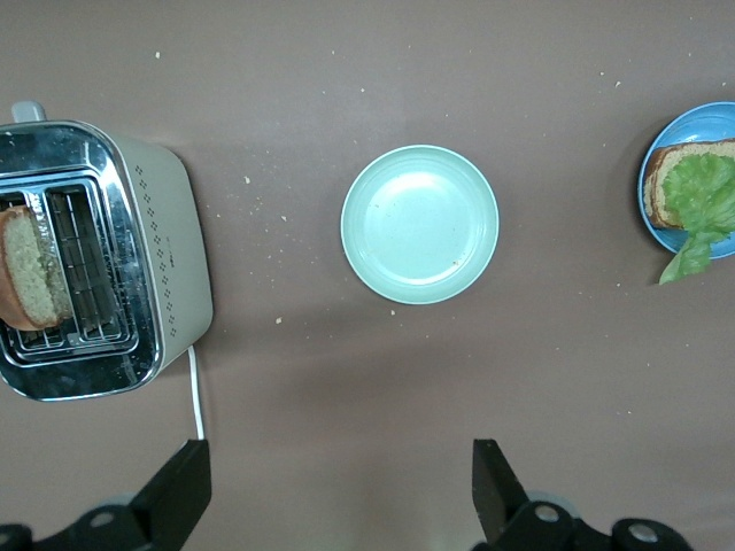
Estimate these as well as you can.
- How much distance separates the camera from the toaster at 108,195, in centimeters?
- 37.9 centimeters
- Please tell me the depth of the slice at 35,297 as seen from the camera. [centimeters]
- 36.6 centimeters
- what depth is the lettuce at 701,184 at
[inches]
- 21.3 inches
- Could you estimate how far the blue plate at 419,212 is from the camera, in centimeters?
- 56.9 centimeters
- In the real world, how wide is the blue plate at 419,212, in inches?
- 7.8 inches
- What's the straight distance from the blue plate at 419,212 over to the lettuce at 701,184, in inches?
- 13.6 inches
